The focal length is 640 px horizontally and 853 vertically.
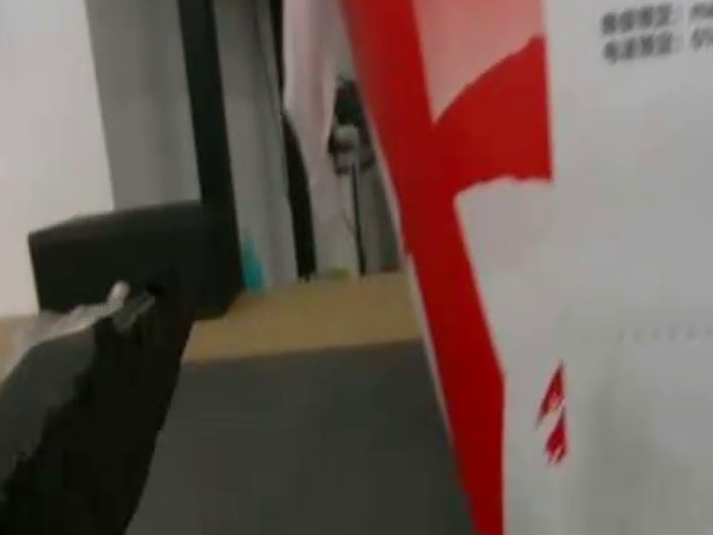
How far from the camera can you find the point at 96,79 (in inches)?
33.82

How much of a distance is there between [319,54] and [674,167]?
158 mm

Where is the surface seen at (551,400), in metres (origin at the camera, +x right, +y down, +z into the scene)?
(0.059, 0.030, 0.188)

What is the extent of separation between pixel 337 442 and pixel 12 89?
2.163 feet

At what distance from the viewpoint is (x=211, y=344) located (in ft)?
2.18

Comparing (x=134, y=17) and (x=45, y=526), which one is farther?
(x=134, y=17)

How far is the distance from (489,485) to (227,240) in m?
0.62

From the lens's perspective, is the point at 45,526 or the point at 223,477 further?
the point at 223,477

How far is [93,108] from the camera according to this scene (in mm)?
862

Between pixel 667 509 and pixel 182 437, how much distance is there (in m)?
0.38

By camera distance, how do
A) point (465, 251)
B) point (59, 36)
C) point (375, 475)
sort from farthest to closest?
point (59, 36), point (375, 475), point (465, 251)

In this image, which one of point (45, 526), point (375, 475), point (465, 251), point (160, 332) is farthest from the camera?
point (375, 475)

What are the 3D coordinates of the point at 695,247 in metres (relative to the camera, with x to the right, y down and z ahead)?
(0.097, -0.004, 0.175)

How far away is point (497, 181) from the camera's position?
0.641 feet

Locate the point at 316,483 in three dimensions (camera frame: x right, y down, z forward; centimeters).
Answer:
(-2.4, 10.2, 40.2)

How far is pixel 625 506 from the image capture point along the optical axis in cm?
18.3

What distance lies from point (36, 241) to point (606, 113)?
2.265ft

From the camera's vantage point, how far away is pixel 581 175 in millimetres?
182

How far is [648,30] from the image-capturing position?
0.18 m

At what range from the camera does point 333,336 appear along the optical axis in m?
0.64

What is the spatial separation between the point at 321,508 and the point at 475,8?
25.3 cm

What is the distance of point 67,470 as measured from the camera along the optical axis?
8.8 cm
